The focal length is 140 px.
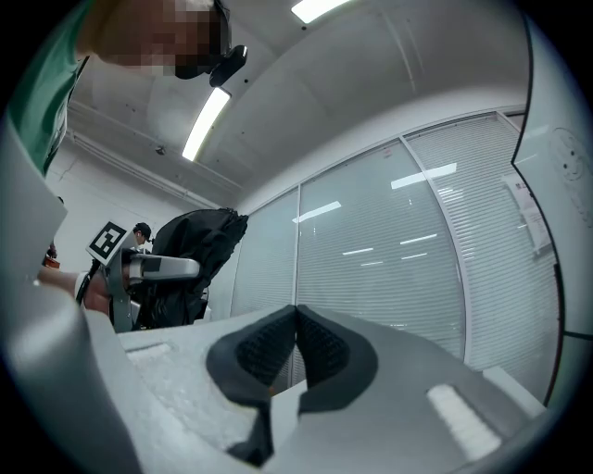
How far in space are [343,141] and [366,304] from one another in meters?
1.60

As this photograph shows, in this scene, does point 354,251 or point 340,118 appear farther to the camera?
point 340,118

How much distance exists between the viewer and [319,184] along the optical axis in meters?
1.36

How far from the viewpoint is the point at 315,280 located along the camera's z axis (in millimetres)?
1022

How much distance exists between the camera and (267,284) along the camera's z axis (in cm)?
134.5

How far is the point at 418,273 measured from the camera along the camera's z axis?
0.61m

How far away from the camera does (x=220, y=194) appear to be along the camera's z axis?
9.670 feet

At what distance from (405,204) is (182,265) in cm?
108.1

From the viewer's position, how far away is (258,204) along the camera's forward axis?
2066mm

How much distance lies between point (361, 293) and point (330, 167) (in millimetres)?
1186

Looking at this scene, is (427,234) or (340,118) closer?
(427,234)

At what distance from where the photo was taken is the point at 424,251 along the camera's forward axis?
61.8 cm

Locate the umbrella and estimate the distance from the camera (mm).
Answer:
(190,245), 178 mm

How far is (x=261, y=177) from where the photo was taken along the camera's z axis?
240.4cm

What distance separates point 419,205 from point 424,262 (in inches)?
14.23

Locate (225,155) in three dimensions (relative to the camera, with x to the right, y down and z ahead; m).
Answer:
(-1.496, -1.683, 2.478)

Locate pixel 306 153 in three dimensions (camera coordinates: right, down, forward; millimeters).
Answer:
(116, -1125, 1734)

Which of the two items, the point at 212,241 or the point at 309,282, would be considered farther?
the point at 309,282
